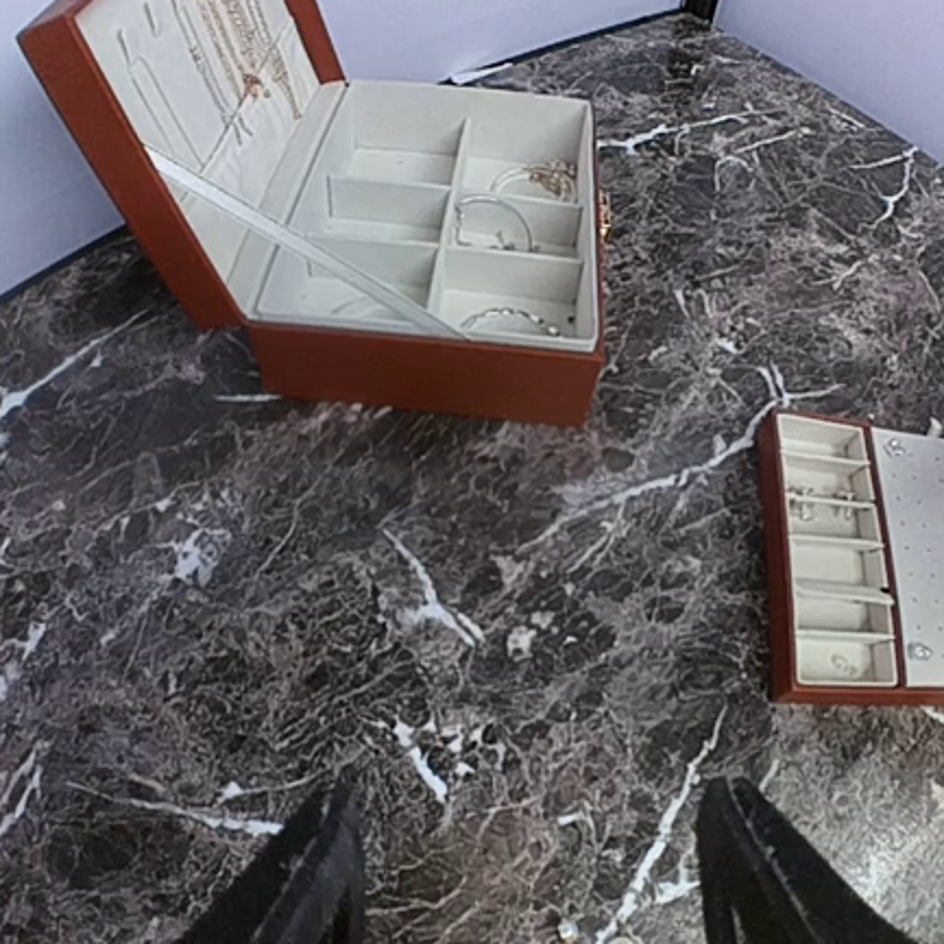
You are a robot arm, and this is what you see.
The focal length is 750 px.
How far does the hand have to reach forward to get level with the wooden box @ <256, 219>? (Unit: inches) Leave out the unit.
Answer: 9.3
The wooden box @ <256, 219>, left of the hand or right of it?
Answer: left
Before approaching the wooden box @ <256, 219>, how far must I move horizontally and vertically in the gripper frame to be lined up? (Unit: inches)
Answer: left by 4.4 and up by 1.8
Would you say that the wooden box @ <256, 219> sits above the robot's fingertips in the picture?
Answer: yes
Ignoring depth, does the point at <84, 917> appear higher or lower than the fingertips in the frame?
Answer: lower
